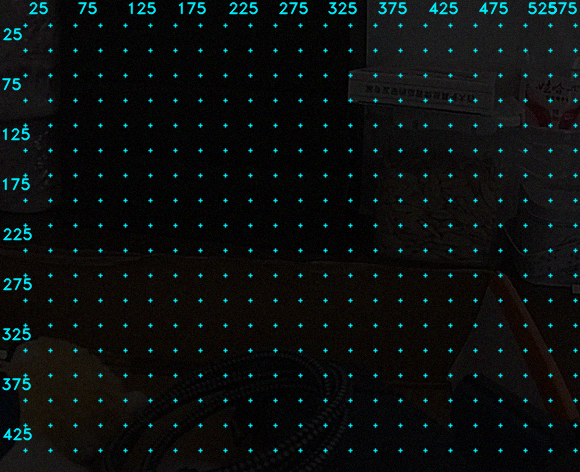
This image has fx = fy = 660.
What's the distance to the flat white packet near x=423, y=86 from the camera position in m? 0.426 metres
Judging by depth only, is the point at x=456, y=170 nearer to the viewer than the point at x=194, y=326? no
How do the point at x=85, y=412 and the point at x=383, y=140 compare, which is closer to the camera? the point at x=85, y=412
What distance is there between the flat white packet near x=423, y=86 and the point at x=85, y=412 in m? 0.295 metres
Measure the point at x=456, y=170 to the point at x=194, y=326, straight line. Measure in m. 0.246 metres
